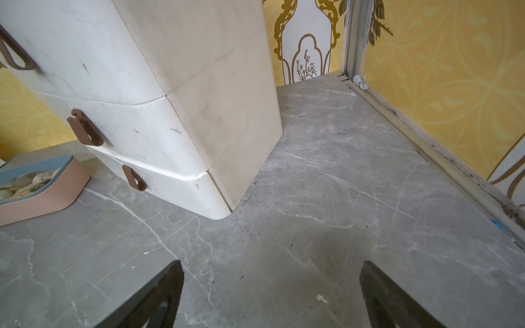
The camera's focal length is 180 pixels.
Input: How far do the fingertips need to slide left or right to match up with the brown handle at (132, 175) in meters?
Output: 0.18 meters to the left
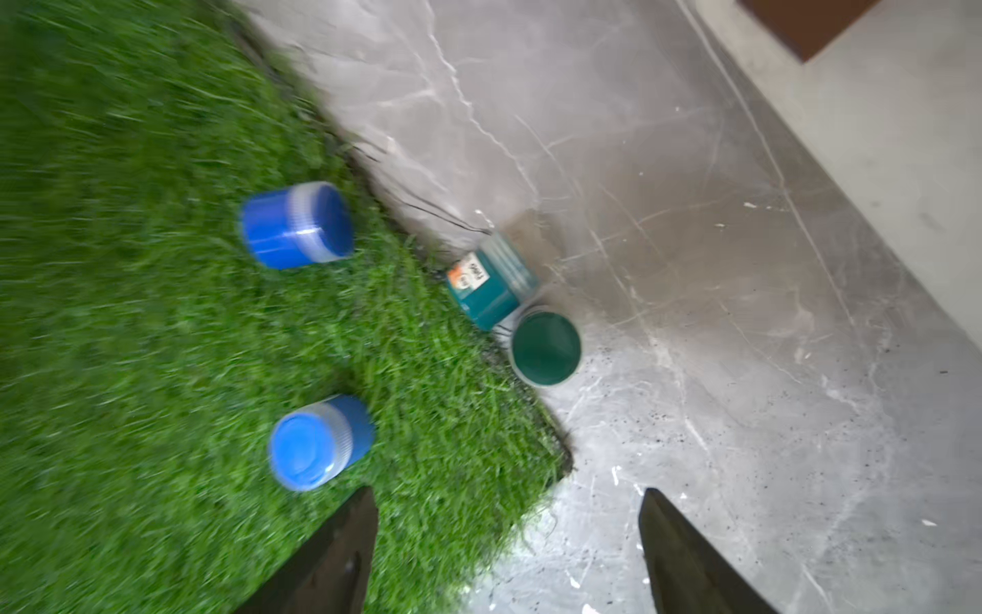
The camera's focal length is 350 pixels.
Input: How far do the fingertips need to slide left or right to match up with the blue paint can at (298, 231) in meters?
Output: 0.10 meters to the left
